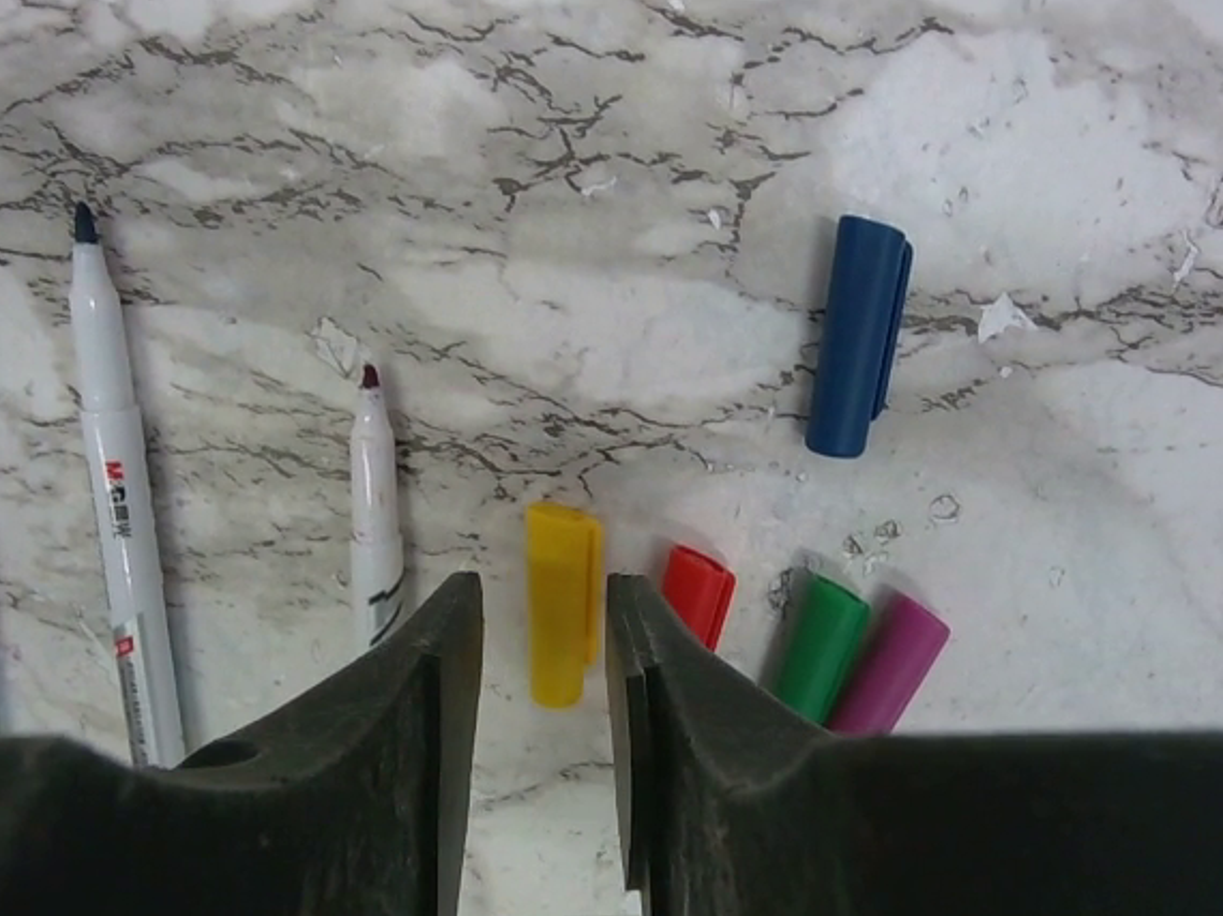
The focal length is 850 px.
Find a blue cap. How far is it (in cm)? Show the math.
Location: (872, 260)
Endpoints: (842, 455), (877, 224)
Apparent size = √((877 - 842)² + (455 - 224)²) = 234 px
Actual size ≈ 4.0 cm
Distance from the camera = focal length · actual size / apparent size = 850 · 4.0 / 234 = 14.5 cm
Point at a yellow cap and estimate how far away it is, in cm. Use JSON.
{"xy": [563, 535], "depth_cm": 16.1}
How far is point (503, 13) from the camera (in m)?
0.140
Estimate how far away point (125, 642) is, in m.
0.165
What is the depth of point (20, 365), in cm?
15.8
